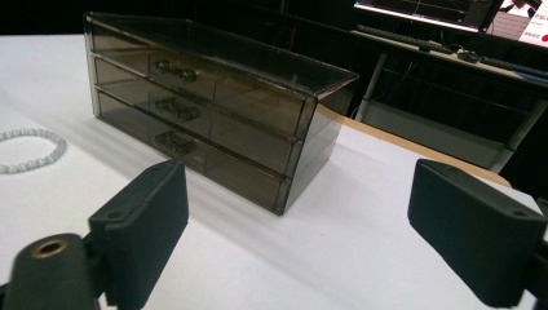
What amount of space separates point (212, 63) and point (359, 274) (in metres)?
0.187

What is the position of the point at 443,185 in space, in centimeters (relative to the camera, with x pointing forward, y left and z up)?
(8.2, -5.0, -0.9)

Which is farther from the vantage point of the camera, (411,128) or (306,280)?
(411,128)

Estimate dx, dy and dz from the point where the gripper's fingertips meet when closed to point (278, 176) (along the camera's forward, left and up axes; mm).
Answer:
(105, 5, -10)

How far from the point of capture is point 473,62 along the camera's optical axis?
3.696 feet

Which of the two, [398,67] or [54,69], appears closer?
[54,69]

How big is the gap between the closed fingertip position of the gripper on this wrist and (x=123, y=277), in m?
0.069

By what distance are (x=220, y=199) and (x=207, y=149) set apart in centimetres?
4.5

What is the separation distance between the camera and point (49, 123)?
0.278 metres

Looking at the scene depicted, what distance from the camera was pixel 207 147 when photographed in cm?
24.3

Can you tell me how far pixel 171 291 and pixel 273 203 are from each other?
9.9 centimetres

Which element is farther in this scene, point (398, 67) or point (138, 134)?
point (398, 67)

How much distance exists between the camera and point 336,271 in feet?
0.639

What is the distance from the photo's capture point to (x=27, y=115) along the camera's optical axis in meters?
0.282

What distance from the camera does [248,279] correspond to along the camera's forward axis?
0.575 ft

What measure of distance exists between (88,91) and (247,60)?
214 mm

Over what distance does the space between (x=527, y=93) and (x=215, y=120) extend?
3.899ft

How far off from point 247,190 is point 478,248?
0.183m

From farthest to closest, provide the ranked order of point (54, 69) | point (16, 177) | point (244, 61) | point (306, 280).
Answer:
point (54, 69), point (244, 61), point (16, 177), point (306, 280)

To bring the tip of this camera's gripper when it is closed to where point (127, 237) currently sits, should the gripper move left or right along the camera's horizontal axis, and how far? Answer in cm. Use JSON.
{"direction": "left", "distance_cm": 4.1}

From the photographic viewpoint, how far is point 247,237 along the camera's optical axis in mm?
206

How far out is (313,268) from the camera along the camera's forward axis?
0.193 metres

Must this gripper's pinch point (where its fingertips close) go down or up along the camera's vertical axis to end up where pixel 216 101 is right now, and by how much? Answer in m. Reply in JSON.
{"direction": "up", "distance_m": 0.049}

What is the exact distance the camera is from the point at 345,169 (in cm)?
32.4

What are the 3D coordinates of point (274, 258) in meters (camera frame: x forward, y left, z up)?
(0.194, -0.001, -0.072)

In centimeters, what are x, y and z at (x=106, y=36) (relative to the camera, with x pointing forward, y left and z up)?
(25.4, 15.2, 10.8)

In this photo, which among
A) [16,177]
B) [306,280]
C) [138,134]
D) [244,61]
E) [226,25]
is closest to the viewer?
[306,280]
